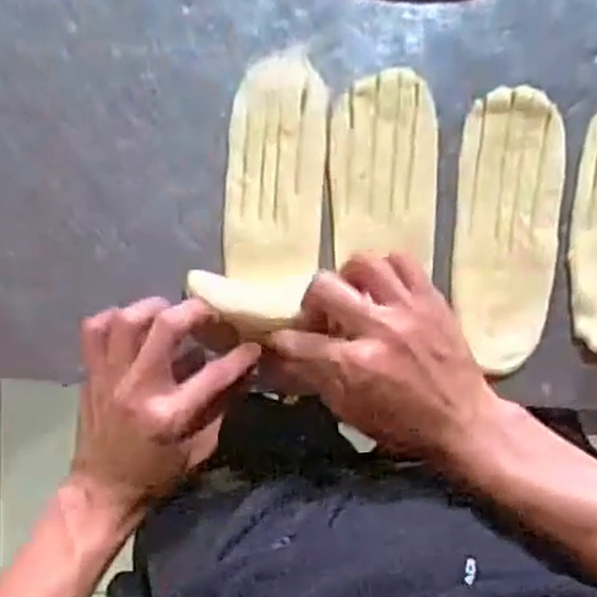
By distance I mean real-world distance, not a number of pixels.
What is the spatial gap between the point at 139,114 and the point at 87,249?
91 millimetres

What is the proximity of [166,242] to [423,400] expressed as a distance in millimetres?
196

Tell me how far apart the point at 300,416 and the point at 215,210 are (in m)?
0.145

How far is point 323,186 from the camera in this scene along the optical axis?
0.520 meters

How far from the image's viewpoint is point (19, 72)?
0.526 meters

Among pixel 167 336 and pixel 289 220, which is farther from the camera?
pixel 289 220

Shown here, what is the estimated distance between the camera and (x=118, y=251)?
519mm

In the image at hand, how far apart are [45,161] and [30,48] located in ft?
0.233

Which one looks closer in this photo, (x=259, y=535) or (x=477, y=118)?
(x=259, y=535)

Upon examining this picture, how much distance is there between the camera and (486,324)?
0.517 m

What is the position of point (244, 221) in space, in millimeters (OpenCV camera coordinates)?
(-35, -47, 516)

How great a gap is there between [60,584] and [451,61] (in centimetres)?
39.3

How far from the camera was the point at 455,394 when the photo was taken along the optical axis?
1.493ft

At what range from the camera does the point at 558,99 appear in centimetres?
53.4

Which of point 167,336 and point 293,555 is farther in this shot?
point 167,336

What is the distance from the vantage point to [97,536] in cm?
45.4

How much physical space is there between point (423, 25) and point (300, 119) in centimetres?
9.8

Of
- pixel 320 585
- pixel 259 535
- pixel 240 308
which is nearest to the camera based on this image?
pixel 320 585

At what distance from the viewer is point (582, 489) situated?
0.412 metres

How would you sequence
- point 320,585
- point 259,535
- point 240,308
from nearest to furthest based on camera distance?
point 320,585, point 259,535, point 240,308

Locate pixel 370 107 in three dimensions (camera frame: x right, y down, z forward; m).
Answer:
(0.043, -0.116, 0.521)

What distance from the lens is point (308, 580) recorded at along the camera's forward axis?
1.216ft

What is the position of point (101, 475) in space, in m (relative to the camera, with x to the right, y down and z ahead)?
(-0.116, 0.104, 0.461)
